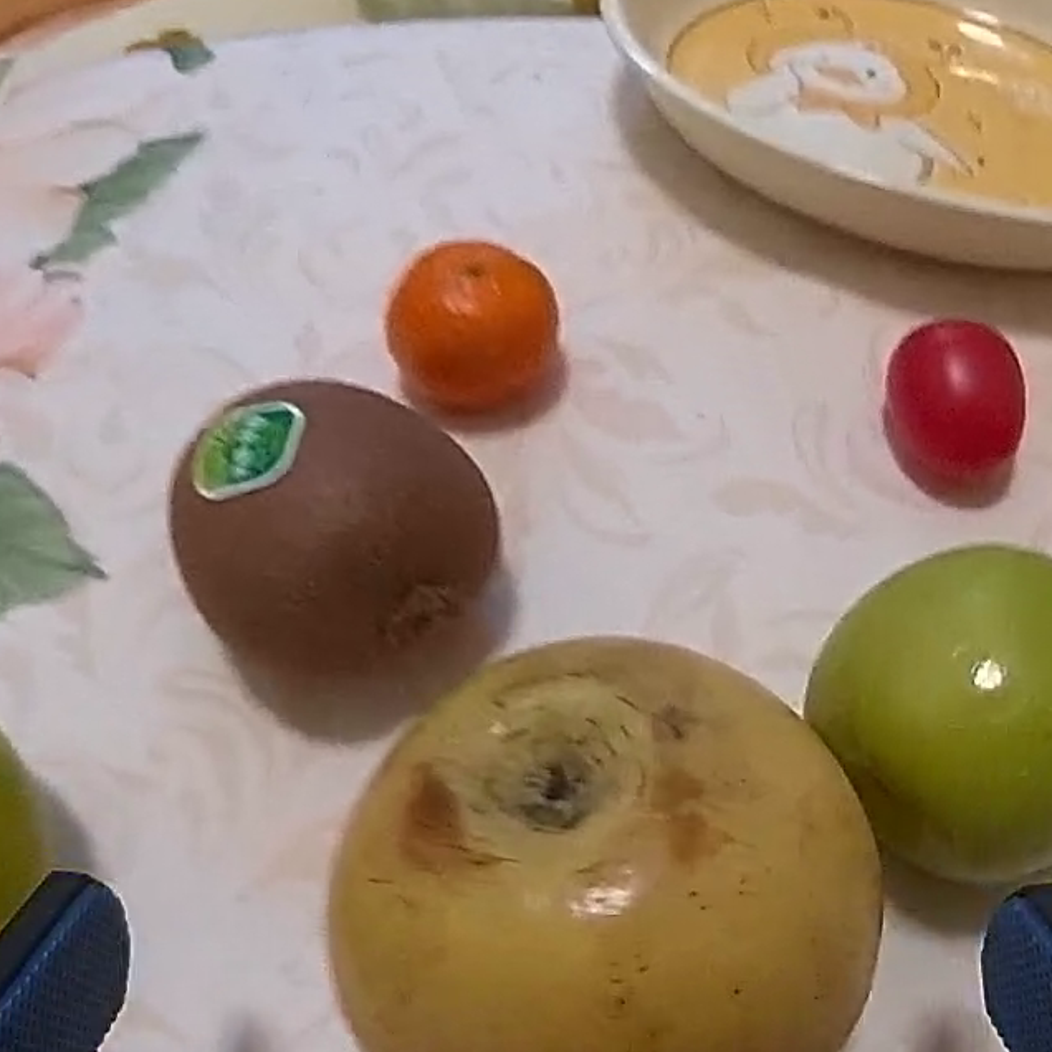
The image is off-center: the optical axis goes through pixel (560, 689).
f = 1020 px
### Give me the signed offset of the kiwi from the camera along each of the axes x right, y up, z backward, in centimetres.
[-3.5, 1.0, -15.3]

